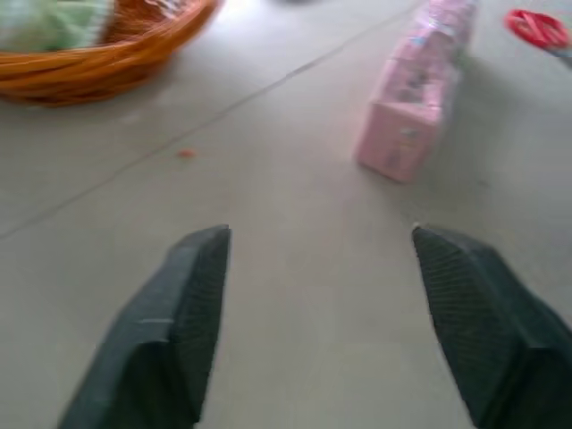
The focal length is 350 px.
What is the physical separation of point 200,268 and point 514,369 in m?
0.060

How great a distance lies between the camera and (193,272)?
6.9 cm

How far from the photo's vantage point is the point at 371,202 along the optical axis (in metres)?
0.247

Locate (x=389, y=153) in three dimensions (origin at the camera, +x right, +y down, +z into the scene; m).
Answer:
(0.073, -0.045, 0.251)

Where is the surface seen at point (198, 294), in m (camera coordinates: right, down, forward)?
(-0.017, 0.016, 0.069)

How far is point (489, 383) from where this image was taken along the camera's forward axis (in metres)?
0.064

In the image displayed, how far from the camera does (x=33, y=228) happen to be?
0.658 feet

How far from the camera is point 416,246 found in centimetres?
10.0

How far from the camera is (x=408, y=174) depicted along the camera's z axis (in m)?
0.256

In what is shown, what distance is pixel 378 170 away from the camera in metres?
0.263

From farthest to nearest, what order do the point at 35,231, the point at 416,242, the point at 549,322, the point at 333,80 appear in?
the point at 333,80 → the point at 35,231 → the point at 416,242 → the point at 549,322

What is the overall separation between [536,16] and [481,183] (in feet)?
1.196

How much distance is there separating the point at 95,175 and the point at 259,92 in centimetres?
14.9

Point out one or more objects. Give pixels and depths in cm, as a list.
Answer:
- pack [420,99]: 23.2 cm

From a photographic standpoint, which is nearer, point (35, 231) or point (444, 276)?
point (444, 276)

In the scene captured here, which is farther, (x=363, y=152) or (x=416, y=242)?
(x=363, y=152)

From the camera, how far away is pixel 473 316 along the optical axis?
6.9 cm

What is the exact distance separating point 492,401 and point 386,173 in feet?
0.694
